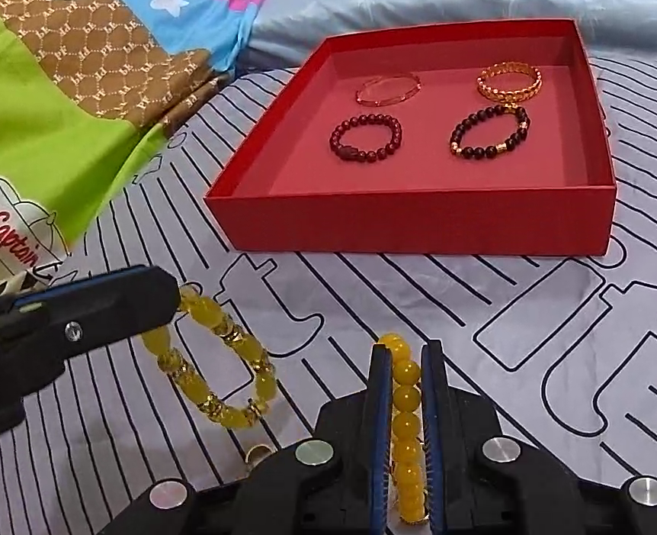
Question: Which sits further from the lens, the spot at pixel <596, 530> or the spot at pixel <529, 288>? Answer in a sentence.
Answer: Checking the spot at pixel <529, 288> against the spot at pixel <596, 530>, the farther from the camera turns out to be the spot at pixel <529, 288>.

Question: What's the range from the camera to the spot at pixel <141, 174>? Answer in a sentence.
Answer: Seen from the camera, the spot at pixel <141, 174> lies at a depth of 46.2 centimeters.

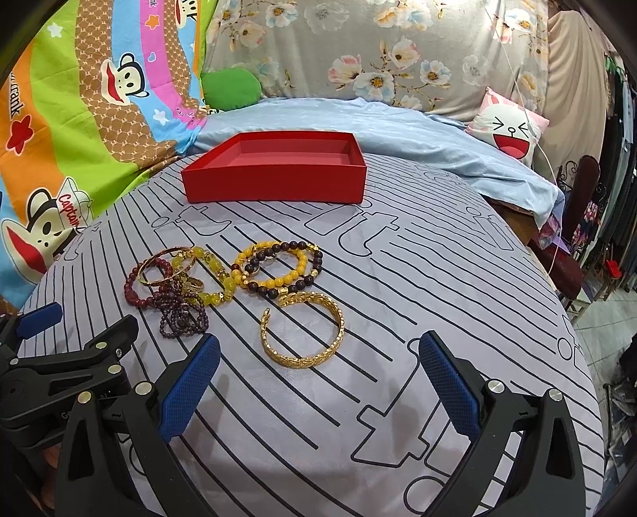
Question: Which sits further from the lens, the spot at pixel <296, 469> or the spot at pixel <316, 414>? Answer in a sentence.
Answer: Checking the spot at pixel <316, 414> against the spot at pixel <296, 469>, the farther from the camera turns out to be the spot at pixel <316, 414>.

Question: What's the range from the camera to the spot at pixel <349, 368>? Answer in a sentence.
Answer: Seen from the camera, the spot at pixel <349, 368> lies at a depth of 14.5 centimeters.

